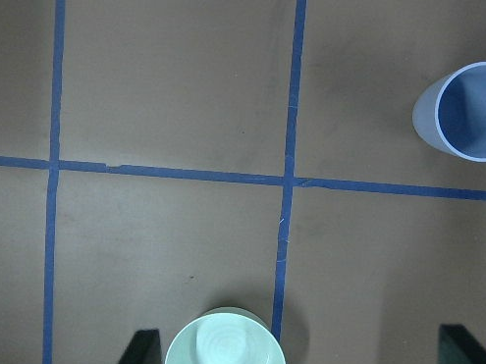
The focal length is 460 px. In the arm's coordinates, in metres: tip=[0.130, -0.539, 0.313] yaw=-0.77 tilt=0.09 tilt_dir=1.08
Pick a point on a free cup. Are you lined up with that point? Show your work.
Free cup: at (477, 114)
Going straight down, the gripper lands at: (283, 219)
Offset right in the picture ≈ 0.188 m
Offset up in the picture ≈ 0.101 m
Picture right, in the arm's axes = (cos(yaw), sin(yaw)) = (cos(-0.77), sin(-0.77)) = (0.718, -0.696)
Picture up, in the arm's axes = (-sin(yaw), cos(yaw)) = (0.696, 0.718)
Move = offset right × picture right + offset up × picture up = 0.188 × (0.718, -0.696) + 0.101 × (0.696, 0.718) = (0.205, -0.058) m
Target = tip + move = (0.130, -0.539) + (0.205, -0.058) = (0.335, -0.597) m
Length of the move = √(0.205² + (-0.058)²) = 0.213 m
Lined up (within 0.02 m)? 0.213 ≥ 0.02, so no
